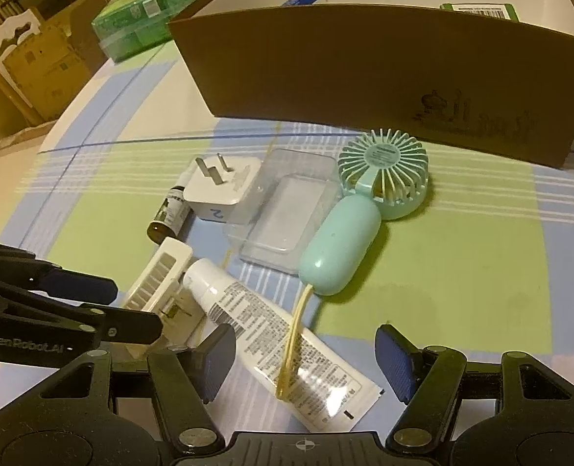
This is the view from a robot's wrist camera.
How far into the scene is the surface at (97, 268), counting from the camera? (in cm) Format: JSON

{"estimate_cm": 29.9}

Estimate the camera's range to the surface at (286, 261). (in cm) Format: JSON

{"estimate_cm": 24.6}

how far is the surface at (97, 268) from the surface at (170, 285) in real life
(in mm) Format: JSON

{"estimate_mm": 120}

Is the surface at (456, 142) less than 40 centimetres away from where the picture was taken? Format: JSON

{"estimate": true}

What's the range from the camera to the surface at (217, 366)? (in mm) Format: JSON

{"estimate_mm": 111}

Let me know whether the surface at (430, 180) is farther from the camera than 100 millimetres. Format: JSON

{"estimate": true}

